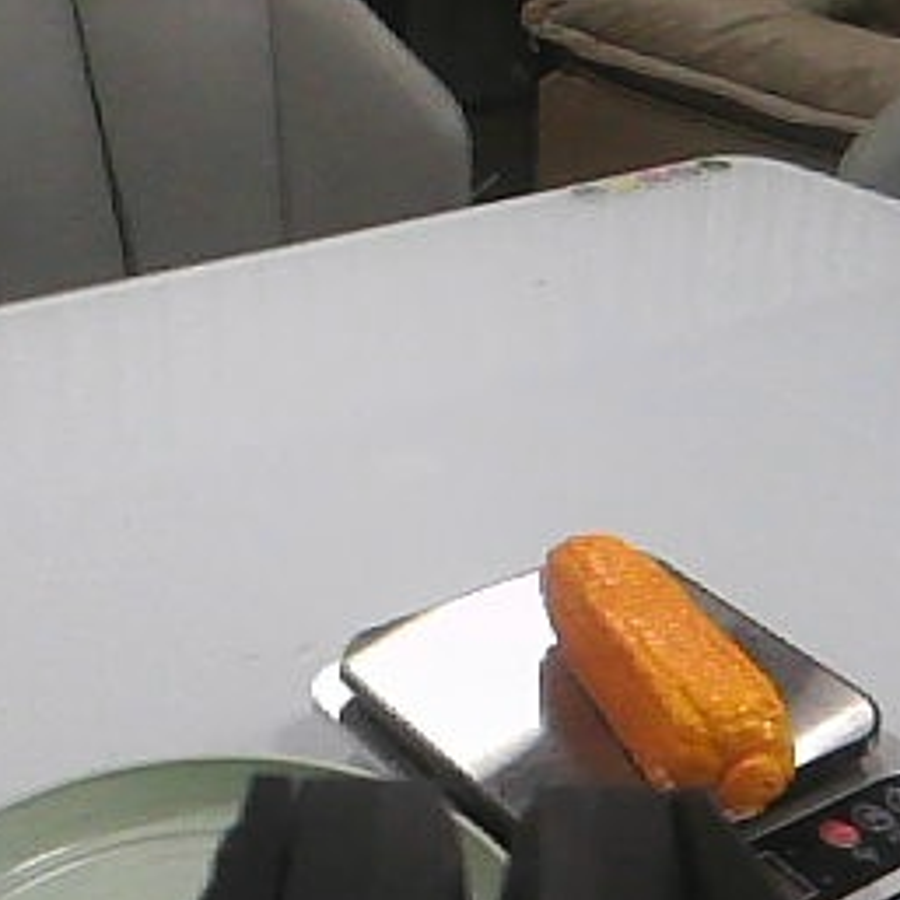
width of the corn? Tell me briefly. That'd be about 4.3 centimetres.
